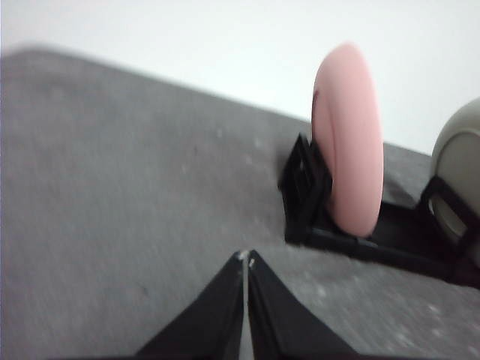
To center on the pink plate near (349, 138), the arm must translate right.
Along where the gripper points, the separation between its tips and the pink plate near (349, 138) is 16.5 cm.
